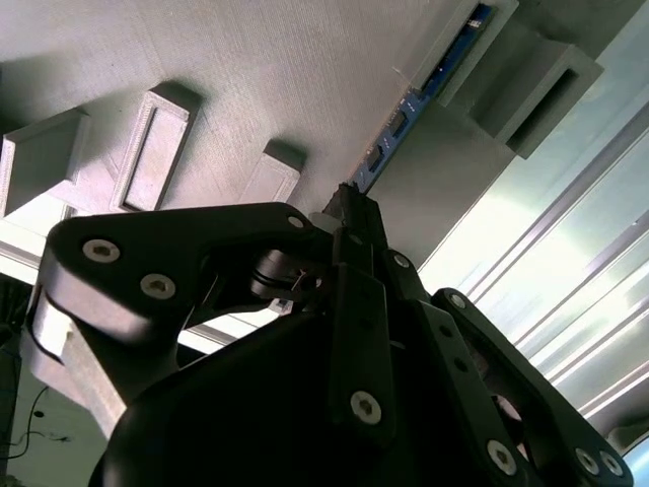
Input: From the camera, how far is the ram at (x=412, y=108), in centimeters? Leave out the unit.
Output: 14.5
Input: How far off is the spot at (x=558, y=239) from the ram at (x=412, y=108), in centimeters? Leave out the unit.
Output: 10.3
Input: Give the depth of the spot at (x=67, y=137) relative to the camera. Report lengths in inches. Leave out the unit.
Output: 6.3
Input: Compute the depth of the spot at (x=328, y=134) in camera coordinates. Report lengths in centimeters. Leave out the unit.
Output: 16.3
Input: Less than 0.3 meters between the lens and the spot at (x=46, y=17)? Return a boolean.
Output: true
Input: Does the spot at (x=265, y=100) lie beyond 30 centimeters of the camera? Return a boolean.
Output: false
